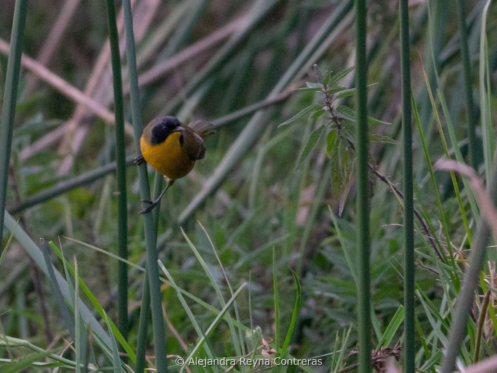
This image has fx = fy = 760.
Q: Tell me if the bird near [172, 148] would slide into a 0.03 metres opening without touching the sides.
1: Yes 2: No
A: 2
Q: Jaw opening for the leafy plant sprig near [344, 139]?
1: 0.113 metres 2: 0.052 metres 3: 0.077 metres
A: 3
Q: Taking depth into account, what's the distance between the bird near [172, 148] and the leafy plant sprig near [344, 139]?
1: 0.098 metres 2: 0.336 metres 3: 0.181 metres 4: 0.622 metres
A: 3
